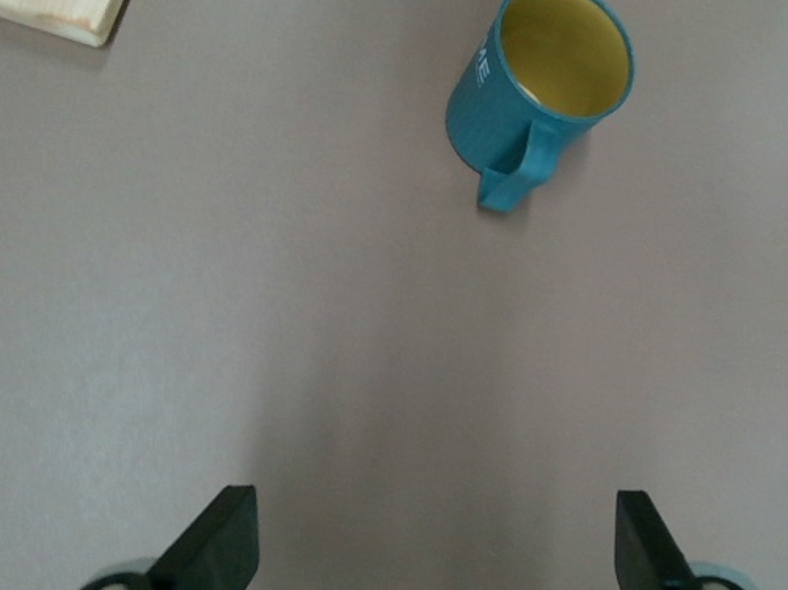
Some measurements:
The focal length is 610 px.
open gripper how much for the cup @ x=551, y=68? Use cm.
7
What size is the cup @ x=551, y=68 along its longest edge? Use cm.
11
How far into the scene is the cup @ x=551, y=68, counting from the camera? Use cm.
34
